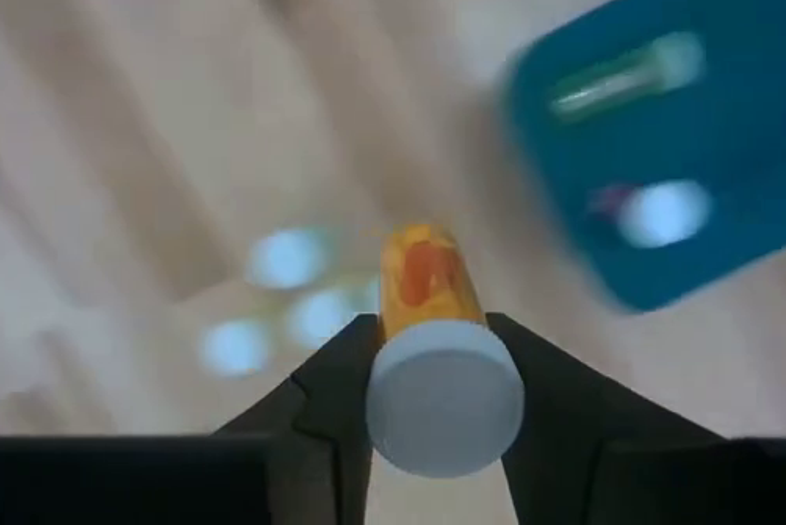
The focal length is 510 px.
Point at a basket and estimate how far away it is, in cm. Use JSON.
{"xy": [710, 149], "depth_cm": 27.0}
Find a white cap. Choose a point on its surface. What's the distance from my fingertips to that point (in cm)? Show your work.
Where the fingertips would meet: pixel (434, 332), depth: about 10.9 cm
White cap: pixel (443, 392), depth: about 7.6 cm
Ahead = object depth - fingertip depth = 7.6 - 10.9 = -3.3 cm
Right of the fingertips: about -0.2 cm
Down from the fingertips: about 0.3 cm
Distance = sqrt(ahead^2 + right^2 + down^2) = sqrt((-3.3)^2 + (-0.2)^2 + 0.3^2) = 3.3 cm
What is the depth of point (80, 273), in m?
0.30
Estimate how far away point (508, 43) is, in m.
0.27
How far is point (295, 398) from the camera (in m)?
0.07
